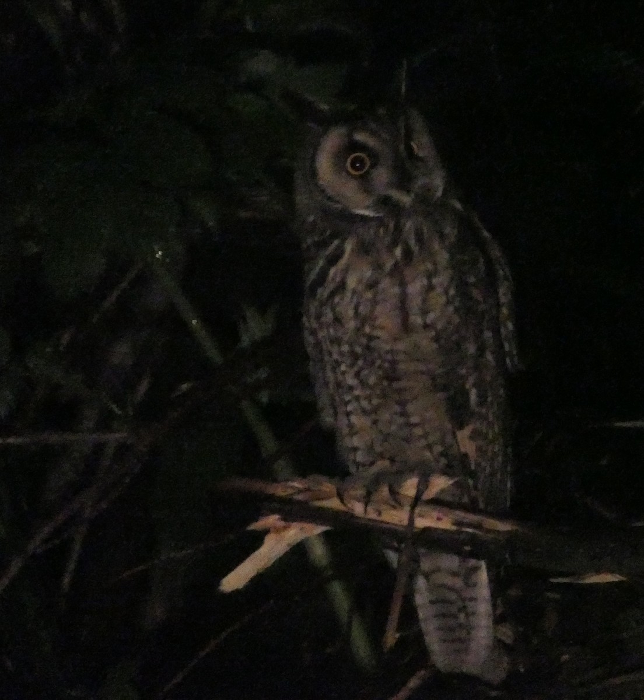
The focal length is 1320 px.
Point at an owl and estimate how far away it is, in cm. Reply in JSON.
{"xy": [408, 346], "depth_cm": 73.5}
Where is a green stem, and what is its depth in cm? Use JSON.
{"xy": [279, 471], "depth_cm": 78.8}
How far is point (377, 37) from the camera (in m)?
0.76
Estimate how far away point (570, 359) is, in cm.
79.6
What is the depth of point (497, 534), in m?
0.61
